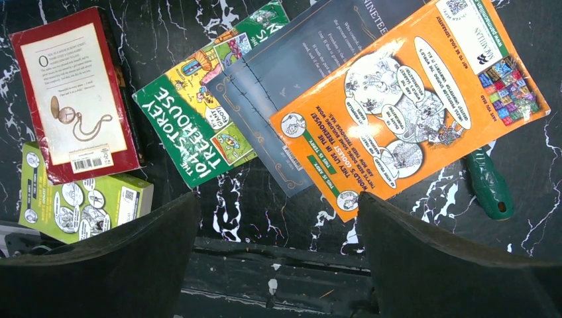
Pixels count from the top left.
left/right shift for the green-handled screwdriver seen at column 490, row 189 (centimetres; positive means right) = +21
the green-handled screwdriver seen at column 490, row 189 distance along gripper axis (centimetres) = 7
